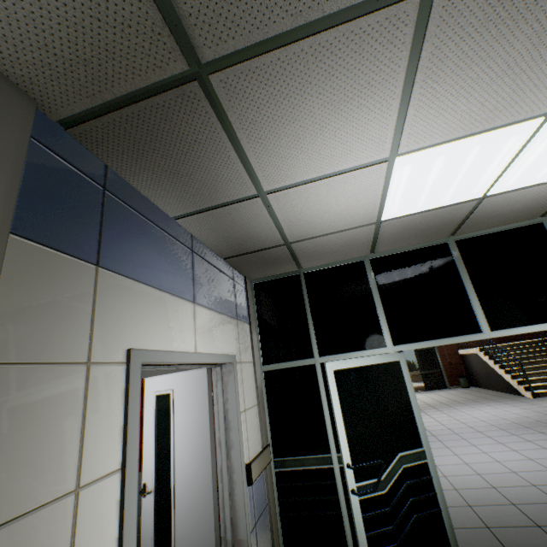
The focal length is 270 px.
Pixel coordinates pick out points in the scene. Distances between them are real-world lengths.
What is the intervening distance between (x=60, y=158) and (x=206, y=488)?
2838mm

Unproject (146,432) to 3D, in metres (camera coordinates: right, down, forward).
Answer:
(-1.41, 1.76, 3.04)

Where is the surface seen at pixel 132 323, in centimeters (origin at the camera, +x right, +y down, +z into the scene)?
(-84, 30, 162)

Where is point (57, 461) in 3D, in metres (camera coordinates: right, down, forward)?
(-0.85, 0.74, 1.08)

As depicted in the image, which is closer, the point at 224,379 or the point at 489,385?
the point at 224,379

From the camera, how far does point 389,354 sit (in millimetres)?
3297

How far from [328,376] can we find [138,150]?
2.77 m

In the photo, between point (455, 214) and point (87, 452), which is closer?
point (87, 452)

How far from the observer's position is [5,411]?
96cm

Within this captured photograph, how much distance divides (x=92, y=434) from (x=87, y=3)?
1739 millimetres

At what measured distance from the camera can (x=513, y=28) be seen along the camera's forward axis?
127cm

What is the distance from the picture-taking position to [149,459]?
293 cm

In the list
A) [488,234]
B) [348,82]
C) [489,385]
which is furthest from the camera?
[489,385]

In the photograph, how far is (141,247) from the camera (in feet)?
6.09

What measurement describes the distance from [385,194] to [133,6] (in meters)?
2.11

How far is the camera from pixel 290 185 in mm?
2145

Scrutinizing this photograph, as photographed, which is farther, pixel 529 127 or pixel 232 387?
pixel 232 387

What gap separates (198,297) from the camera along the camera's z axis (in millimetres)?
2492

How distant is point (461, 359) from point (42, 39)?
1768cm

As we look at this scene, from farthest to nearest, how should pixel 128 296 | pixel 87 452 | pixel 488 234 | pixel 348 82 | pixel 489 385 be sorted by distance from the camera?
pixel 489 385 → pixel 488 234 → pixel 128 296 → pixel 348 82 → pixel 87 452

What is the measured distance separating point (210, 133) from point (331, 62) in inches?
28.6

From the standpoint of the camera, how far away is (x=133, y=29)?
3.55 feet

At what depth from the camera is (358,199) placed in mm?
2445
